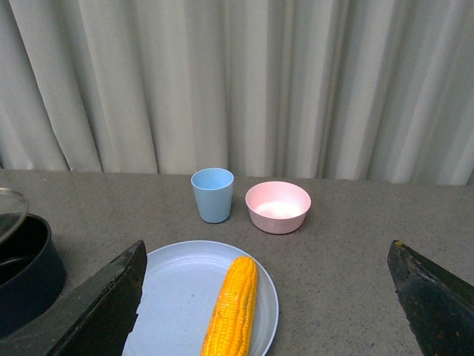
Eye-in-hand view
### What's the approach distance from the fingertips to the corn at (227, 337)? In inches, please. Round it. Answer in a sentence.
In the gripper's forward direction, the gap from the tips to the corn at (227, 337) measures 4 in.

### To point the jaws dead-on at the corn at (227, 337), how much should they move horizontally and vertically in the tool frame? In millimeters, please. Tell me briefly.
Move the gripper 18 mm left and 225 mm down.

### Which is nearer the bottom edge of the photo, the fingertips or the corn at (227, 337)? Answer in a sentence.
The corn at (227, 337) is closer to the bottom edge than the fingertips.

